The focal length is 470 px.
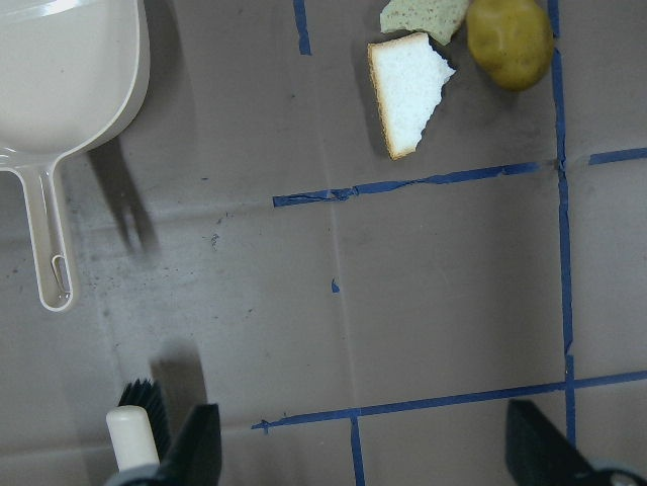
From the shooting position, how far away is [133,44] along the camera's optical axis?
43.9 cm

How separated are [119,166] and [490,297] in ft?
1.303

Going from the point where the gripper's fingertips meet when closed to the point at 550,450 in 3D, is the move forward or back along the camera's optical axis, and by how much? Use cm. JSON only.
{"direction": "back", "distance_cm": 4.3}

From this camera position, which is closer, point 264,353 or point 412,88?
point 412,88

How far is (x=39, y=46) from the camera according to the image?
43.8 centimetres

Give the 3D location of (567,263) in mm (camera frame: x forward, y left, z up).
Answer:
(483, -250, -19)

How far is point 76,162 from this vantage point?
0.458 m

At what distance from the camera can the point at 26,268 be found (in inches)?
18.75

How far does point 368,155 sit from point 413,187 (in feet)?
0.183

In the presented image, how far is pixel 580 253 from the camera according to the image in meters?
0.481

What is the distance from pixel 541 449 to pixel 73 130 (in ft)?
1.560

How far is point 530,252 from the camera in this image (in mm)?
480

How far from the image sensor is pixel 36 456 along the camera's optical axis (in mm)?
509

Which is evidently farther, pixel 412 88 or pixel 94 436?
pixel 94 436

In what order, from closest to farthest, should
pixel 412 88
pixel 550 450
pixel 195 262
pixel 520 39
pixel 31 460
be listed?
pixel 550 450 → pixel 520 39 → pixel 412 88 → pixel 195 262 → pixel 31 460

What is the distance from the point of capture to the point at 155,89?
0.447 metres

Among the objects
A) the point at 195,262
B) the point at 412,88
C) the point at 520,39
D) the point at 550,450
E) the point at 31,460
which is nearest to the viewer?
the point at 550,450

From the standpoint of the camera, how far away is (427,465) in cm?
52.6

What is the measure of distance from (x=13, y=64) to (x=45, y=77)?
32 mm

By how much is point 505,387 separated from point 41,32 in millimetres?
584

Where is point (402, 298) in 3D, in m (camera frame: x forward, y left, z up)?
(0.488, -0.081, -0.055)

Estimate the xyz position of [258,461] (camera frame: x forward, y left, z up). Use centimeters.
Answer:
(52.3, 7.4, -24.1)

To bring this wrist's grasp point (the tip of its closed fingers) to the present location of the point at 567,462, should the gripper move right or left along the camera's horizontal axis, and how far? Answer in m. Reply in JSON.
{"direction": "right", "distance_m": 0.045}

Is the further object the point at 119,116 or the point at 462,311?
the point at 462,311

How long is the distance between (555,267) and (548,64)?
0.657 ft

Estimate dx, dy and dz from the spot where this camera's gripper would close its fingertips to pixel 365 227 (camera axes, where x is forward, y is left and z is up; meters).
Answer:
(0.313, -0.029, 0.075)

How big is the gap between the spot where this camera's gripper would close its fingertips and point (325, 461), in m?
0.408
